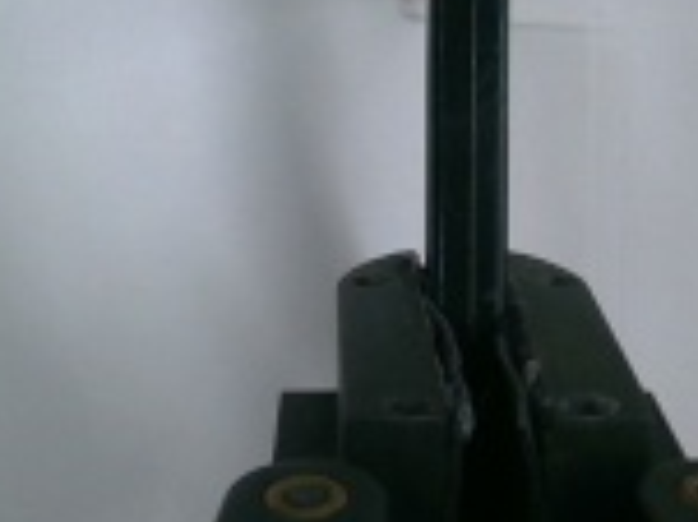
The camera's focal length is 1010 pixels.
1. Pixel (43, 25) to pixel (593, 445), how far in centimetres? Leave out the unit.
14.0
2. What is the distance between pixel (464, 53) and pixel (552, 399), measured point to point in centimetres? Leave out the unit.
3.4
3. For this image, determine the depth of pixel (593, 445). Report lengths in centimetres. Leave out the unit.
7.6
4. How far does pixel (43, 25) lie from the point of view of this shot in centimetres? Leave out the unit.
18.2
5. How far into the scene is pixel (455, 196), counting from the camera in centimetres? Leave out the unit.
9.5
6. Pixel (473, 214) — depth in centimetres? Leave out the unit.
9.5
